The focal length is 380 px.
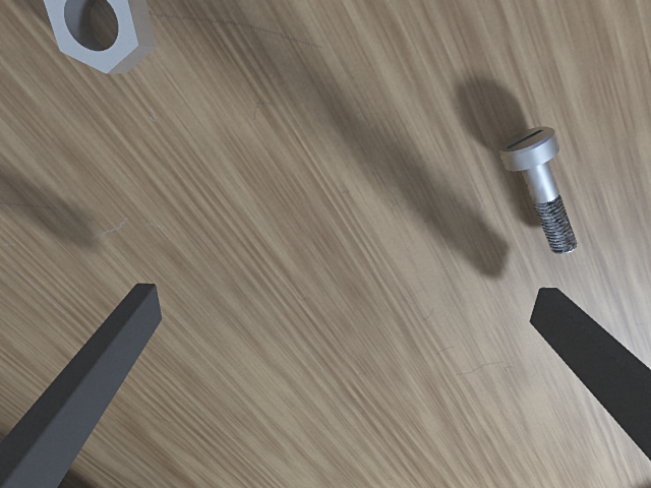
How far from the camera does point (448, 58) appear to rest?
0.08 meters

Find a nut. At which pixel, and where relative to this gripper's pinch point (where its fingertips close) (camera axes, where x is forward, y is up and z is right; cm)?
(85, 43), offset (-2.0, 5.6, -5.5)

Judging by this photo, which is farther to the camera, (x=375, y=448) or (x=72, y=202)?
(x=375, y=448)

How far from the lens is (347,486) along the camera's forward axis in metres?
0.15

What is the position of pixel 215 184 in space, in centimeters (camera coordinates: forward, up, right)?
(9.5, 1.5, -2.8)

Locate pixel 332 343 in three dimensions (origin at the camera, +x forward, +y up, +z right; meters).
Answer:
(0.116, -0.031, 0.002)

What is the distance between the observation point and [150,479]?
0.15 m

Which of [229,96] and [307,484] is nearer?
[229,96]

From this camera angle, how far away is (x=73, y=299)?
0.363 feet

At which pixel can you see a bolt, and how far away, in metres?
(541,182), 0.084 metres

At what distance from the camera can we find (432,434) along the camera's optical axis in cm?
13.2

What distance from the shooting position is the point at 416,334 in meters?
0.11

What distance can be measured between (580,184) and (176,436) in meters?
0.15

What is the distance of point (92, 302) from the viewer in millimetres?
111

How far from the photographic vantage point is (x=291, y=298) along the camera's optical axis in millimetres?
109

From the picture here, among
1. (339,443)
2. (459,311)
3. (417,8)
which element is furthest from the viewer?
(339,443)

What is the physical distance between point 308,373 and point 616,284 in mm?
93

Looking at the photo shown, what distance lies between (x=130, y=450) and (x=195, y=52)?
0.455 feet

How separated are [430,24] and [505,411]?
11.9cm
